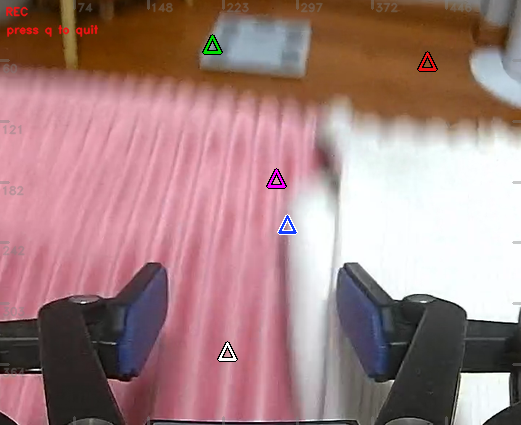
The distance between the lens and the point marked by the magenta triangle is two hundred seventy millimetres.
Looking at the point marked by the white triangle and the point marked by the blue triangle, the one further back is the point marked by the blue triangle.
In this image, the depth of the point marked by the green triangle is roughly one thousand three hundred sixty-five millimetres.
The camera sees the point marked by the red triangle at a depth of one thousand three hundred forty-nine millimetres.
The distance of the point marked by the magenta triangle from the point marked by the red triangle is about one thousand two hundred twenty-one millimetres.
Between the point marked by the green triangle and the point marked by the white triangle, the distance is one thousand two hundred sixty-five millimetres.
